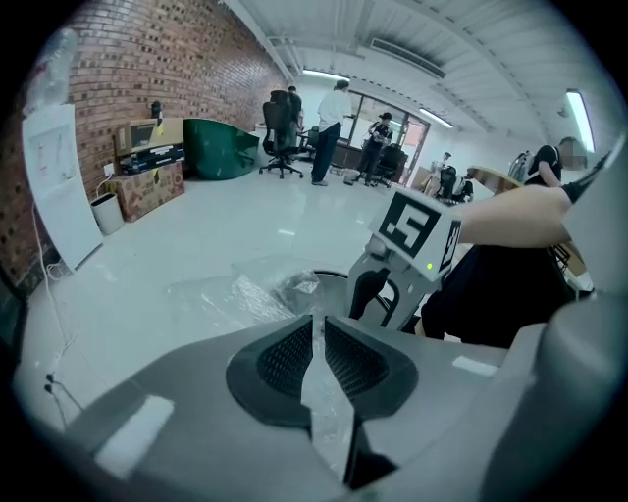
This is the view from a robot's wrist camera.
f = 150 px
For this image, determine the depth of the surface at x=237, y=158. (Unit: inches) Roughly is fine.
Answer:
60 inches.
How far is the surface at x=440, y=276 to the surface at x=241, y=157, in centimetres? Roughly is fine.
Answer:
Roughly 213 centimetres in a straight line.
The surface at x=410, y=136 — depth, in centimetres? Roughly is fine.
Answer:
The surface at x=410, y=136 sits about 356 centimetres away.
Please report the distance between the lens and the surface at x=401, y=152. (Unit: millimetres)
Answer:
About 2991 millimetres from the camera.
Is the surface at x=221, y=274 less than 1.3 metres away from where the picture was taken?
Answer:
yes
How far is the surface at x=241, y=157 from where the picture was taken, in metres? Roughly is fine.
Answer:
Maybe 1.58 metres.
